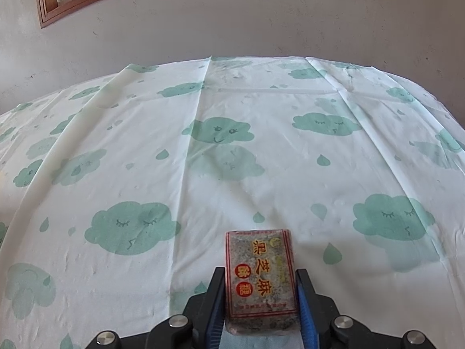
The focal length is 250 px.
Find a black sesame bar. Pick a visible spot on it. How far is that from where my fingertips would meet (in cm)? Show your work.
Where the fingertips would meet: pixel (260, 278), depth ≈ 12.9 cm
Black sesame bar: pixel (261, 274), depth ≈ 10.9 cm
Forward = object depth - fingertip depth = 10.9 - 12.9 = -2.0 cm
Right of the fingertips ≈ 0.1 cm
Down from the fingertips ≈ -0.8 cm
Straight-line distance = sqrt(forward^2 + right^2 + down^2) = sqrt((-2.0)^2 + 0.1^2 + (-0.8)^2) = 2.2 cm
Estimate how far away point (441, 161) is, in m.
0.210
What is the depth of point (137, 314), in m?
0.114
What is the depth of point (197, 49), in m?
0.871
